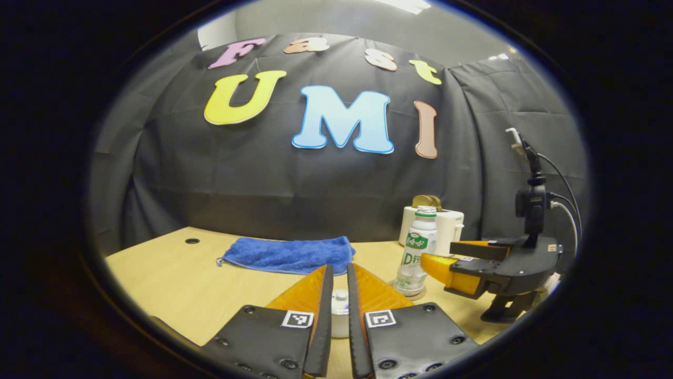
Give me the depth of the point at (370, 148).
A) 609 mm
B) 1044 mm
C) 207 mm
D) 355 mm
A)
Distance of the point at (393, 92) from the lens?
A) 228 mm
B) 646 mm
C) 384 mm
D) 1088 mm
B)
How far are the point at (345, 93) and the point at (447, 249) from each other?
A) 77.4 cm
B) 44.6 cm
A)
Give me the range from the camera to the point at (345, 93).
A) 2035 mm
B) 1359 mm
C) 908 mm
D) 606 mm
D)
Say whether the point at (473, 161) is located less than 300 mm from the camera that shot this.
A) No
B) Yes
A)
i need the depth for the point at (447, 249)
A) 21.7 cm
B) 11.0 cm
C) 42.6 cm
C)
